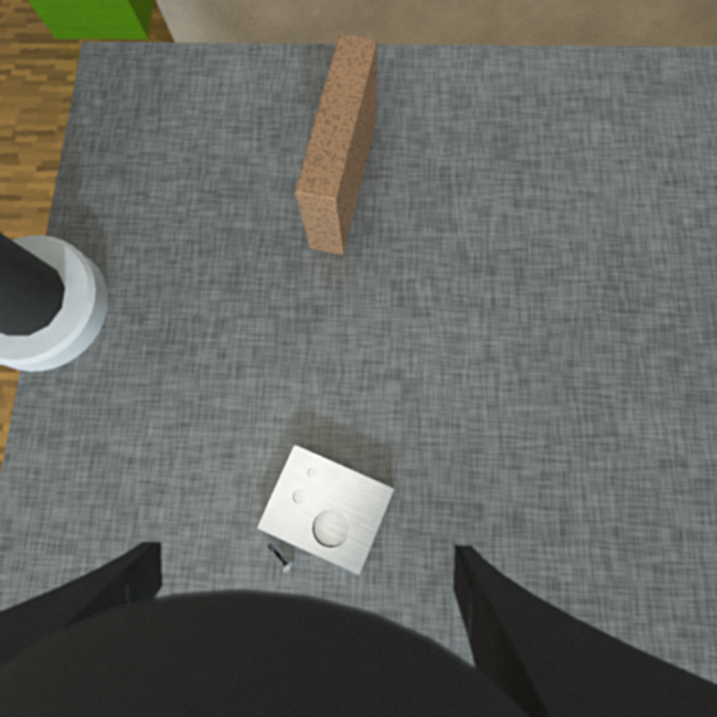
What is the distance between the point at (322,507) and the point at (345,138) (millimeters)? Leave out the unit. 215
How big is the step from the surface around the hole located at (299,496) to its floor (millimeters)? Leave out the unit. 5
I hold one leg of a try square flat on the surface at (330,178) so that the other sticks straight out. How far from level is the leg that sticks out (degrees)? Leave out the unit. 90
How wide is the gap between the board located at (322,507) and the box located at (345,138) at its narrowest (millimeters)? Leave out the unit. 133
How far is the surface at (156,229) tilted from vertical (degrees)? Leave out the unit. 90
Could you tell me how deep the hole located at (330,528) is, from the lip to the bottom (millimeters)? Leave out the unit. 11
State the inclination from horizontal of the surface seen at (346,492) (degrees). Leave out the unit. 0
